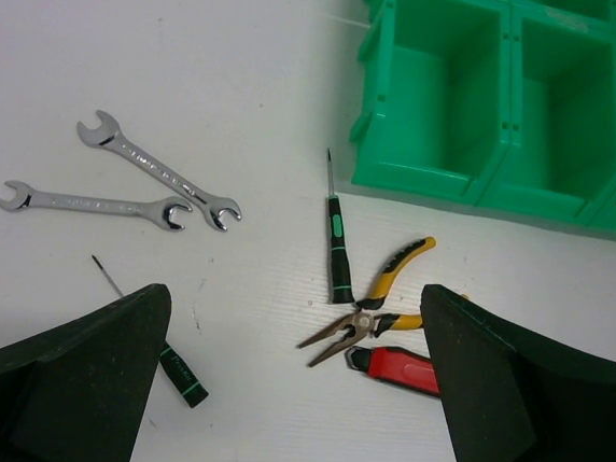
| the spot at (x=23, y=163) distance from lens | 342 mm. |
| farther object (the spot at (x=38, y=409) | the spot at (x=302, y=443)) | The spot at (x=302, y=443). |
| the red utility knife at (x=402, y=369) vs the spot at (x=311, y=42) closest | The red utility knife at (x=402, y=369). |
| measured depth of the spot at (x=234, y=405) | 331 mm. |
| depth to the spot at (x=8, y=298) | 317 mm. |
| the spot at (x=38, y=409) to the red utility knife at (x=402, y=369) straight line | 311 mm. |
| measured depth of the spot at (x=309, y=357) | 351 mm. |
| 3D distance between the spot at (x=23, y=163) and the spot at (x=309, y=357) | 283 mm. |
